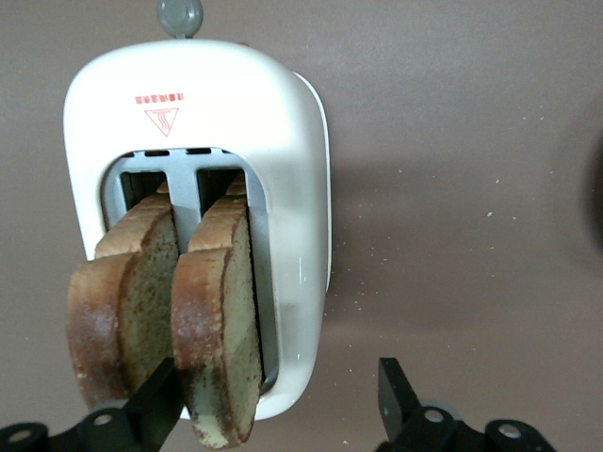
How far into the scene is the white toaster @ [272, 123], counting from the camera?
6.8 inches
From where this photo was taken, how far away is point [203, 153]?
7.2 inches
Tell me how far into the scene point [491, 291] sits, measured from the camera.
14.0 inches
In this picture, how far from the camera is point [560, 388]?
14.9 inches
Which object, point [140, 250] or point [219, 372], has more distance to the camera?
Point [140, 250]
